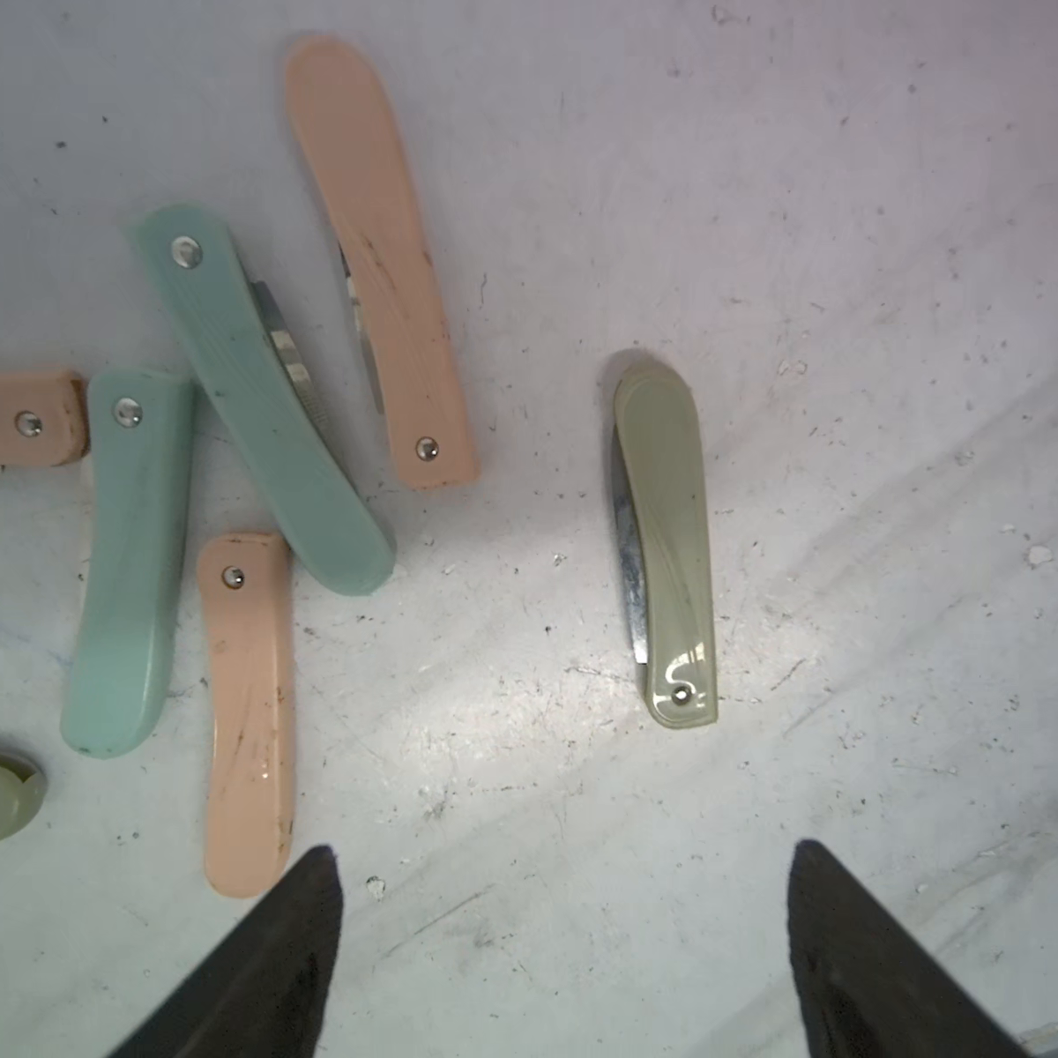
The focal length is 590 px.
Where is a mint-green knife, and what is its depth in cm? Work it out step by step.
Location: (185, 248)
Edges: (225, 421), (294, 385)
Span in pixels = sqrt((294 - 225)^2 + (421 - 385)^2) = 78 px
Physical span ≈ 1.9 cm
Distance = focal length * physical span / span in pixels = 590 * 1.9 / 78 = 14.4 cm
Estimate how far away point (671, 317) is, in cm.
16.1
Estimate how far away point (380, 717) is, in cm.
17.2
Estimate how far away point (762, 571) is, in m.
0.179
